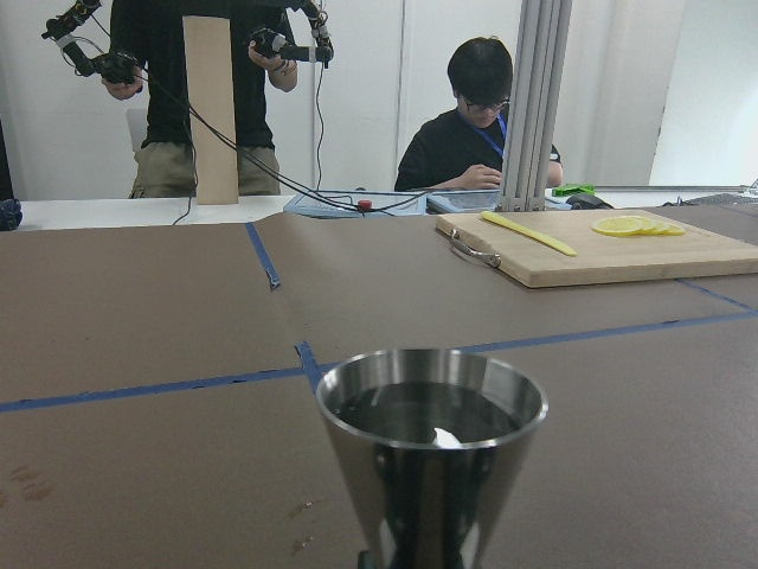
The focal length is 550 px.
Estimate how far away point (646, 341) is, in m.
0.423
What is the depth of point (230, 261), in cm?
57.2
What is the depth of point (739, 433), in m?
0.314
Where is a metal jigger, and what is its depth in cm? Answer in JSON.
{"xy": [430, 427], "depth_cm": 18.4}
